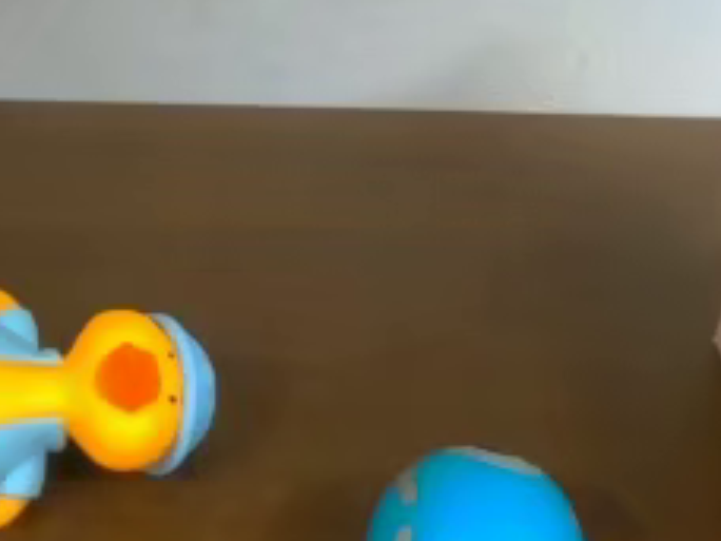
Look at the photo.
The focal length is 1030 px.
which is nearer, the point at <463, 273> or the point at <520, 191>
The point at <463, 273>.
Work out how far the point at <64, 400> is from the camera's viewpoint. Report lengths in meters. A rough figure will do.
Around 0.32 meters.
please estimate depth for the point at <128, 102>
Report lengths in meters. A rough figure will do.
Around 0.62 meters.
